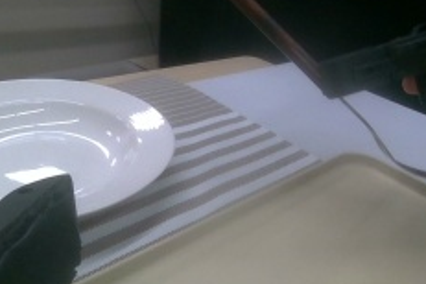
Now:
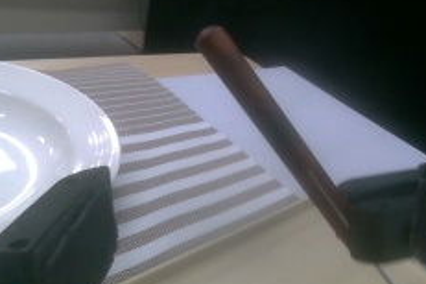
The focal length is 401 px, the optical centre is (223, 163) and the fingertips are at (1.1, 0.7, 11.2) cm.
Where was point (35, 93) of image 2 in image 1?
[99, 101]
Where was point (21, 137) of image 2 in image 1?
[92, 135]
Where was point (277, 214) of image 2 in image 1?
[306, 173]
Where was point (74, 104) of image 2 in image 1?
[131, 106]
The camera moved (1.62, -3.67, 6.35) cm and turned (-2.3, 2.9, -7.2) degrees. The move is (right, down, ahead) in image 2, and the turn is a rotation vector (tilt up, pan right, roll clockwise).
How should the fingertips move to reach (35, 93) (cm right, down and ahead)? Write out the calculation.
In image 1: (99, 101)
Lens distortion: small
Without the rotation = (99, 101) rotated by (2.3, -2.9, 7.2) degrees = (85, 66)
Shift in x = 85 - 35 = 50 px
Pixels from centre = 85 - 223 = -138 px
Depth = (focal length * move right - pixels from centre * move ahead) / shift = (401 * 1.62 - (-138) * 6.35) / 50 = (649.62 - (-876.3)) / 50 = 1525.92 / 50 = 30.5 cm
Right of the camera = (x - centre x) * depth / focal length = (35 - 223) * 30.5 / 401 = -14.3 cm
Down from the camera = (y - centre y) * depth / focal length = (93 - 163) * 30.5 / 401 = -5.3 cm
From the fingertips = (right, down, depth) - fingertips = (-14.3, -5.3, 30.5) - (1.1, 0.7, 11.2) = (-15.4, -6.0, 19.3) cm
Would closing now pinch that exact spot? no
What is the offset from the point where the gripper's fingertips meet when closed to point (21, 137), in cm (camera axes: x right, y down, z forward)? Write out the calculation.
In image 1: (92, 135)
Lens distortion: small
Without the rotation = (92, 135) rotated by (2.3, -2.9, 7.2) degrees = (74, 100)
Shift in x = 74 - 21 = 53 px
Pixels from centre = 74 - 223 = -149 px
Depth = (focal length * move right - pixels from centre * move ahead) / shift = (401 * 1.62 - (-149) * 6.35) / 53 = (649.62 - (-946.15)) / 53 = 1595.77 / 53 = 30.1 cm
Right of the camera = (x - centre x) * depth / focal length = (21 - 223) * 30.1 / 401 = -15.2 cm
Down from the camera = (y - centre y) * depth / focal length = (137 - 163) * 30.1 / 401 = -2.0 cm
From the fingertips = (right, down, depth) - fingertips = (-15.2, -2.0, 30.1) - (1.1, 0.7, 11.2) = (-16.3, -2.7, 18.9) cm
Would closing now pinch that exact spot? no
